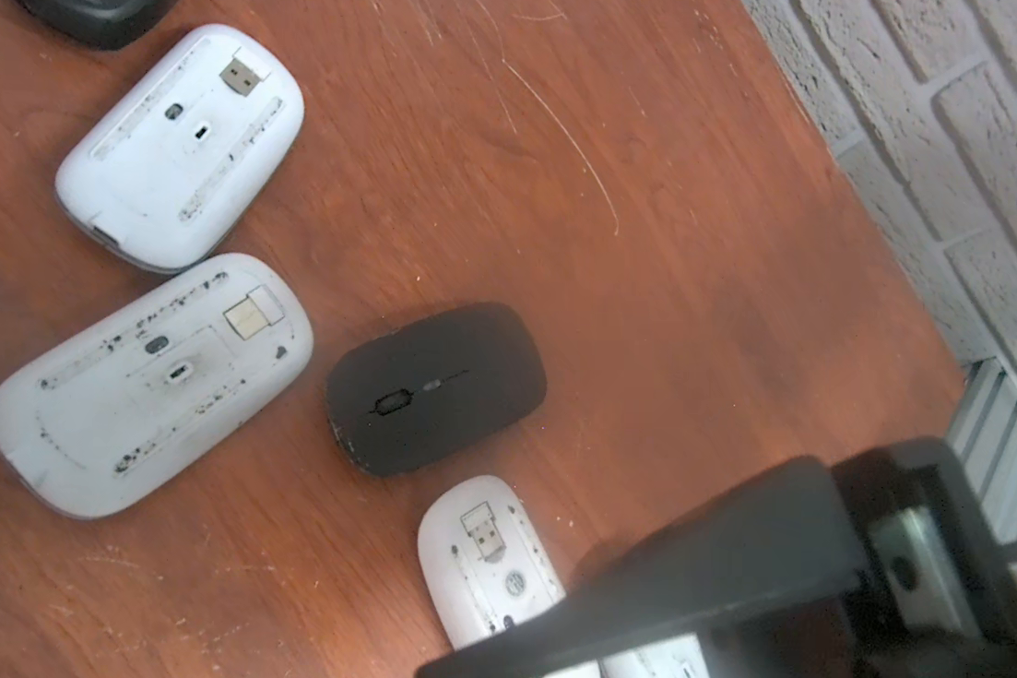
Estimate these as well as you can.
How wide is the black mouse at (442, 382), so I know how far to open the claw? 5.9 cm.
Could you tell me how long the black mouse at (442, 382) is in the real world? 10.7 cm.
i need the depth for the black mouse at (442, 382) 28.7 cm.
depth of the white mouse at (110, 412) 22.1 cm.
